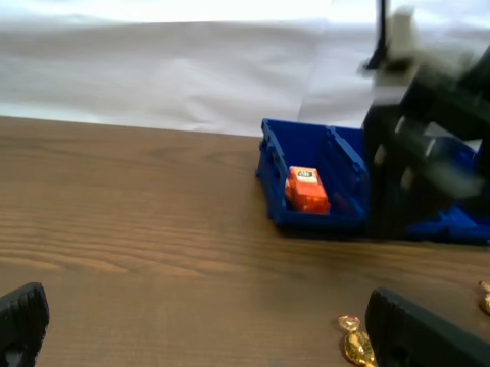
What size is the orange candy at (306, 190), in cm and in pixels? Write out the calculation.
True size ≈ 4.6 cm
Opposite edges: (285, 190), (325, 190)
Apparent size = 325 - 285 = 40 px
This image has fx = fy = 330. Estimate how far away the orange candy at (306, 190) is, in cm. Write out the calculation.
Depth = focal length · true size / apparent size = 330 · 4.6 / 40 = 37.9 cm
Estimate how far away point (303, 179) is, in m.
0.41
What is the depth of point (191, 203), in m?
0.43
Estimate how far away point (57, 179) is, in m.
0.45
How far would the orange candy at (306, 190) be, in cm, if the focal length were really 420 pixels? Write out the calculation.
Depth = focal length · true size / apparent size = 420 · 4.6 / 40 = 48.3 cm
